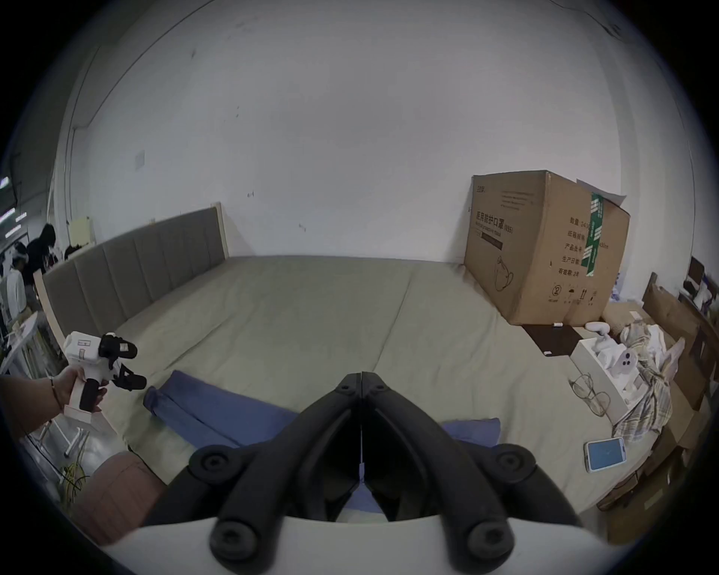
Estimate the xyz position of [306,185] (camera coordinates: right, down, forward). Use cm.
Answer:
(-28.0, -54.8, 103.3)

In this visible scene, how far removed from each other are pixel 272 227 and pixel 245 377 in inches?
38.55

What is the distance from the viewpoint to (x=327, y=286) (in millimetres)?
816

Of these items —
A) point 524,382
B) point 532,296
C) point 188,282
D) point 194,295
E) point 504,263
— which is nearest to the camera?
point 524,382

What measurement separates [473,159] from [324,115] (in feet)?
2.63

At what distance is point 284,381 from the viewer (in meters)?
0.40

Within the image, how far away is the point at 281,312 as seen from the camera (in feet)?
2.11

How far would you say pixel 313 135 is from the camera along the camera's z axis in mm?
908

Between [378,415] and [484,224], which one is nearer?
[378,415]

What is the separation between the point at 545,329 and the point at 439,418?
0.53m

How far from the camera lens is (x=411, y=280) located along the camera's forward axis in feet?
2.86

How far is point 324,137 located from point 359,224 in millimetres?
510

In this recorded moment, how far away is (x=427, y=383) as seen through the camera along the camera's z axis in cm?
39.9

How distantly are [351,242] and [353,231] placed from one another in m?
0.06

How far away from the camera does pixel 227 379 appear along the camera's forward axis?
388mm

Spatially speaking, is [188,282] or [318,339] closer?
[318,339]

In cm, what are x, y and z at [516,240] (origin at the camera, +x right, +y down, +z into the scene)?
(51.9, -15.7, 56.3)

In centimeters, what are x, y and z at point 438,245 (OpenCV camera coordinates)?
(43.0, -22.9, 109.1)

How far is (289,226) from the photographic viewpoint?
1.14m

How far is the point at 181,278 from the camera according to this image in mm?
860

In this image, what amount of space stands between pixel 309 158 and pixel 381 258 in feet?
2.20

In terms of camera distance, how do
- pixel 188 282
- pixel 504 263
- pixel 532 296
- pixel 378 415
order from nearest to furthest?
pixel 378 415 → pixel 532 296 → pixel 504 263 → pixel 188 282
